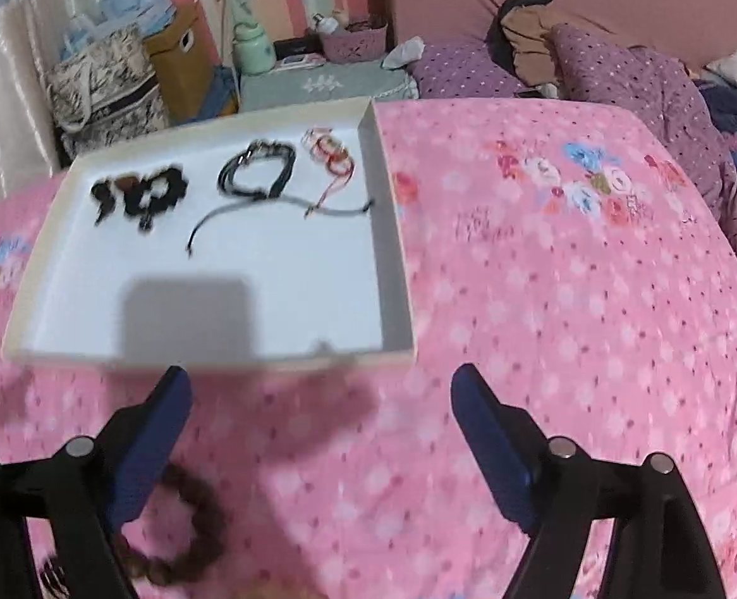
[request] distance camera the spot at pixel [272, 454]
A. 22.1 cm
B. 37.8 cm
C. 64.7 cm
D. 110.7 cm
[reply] A
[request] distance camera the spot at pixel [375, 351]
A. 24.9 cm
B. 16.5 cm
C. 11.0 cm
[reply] A
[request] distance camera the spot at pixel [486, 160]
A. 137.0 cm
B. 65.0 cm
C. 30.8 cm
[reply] C
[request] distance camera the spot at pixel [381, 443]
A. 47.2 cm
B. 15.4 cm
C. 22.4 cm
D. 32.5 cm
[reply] C
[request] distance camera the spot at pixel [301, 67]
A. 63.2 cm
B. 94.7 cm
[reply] B
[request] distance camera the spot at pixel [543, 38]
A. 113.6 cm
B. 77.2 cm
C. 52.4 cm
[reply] B
